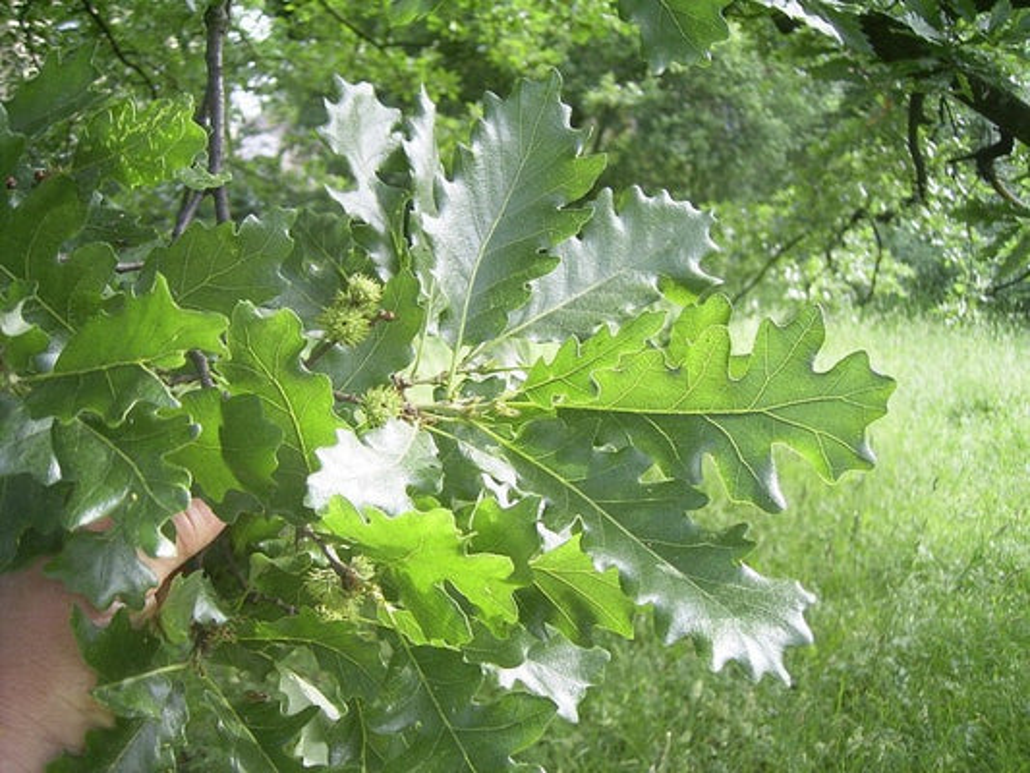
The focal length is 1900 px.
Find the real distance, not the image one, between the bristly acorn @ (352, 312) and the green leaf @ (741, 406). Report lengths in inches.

5.2 inches

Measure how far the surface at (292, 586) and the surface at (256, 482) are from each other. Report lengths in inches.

The distance is about 3.6 inches.

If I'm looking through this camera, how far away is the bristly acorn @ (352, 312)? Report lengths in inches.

Roughly 24.9 inches from the viewpoint.

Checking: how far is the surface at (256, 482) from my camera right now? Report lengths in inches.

It's roughly 22.0 inches from the lens.

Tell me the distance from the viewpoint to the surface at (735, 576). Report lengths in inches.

Roughly 23.7 inches.

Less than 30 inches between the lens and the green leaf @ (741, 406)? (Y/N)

Y

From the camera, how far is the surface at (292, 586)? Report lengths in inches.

25.3 inches, roughly.

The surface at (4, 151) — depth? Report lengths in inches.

Roughly 22.5 inches from the viewpoint.

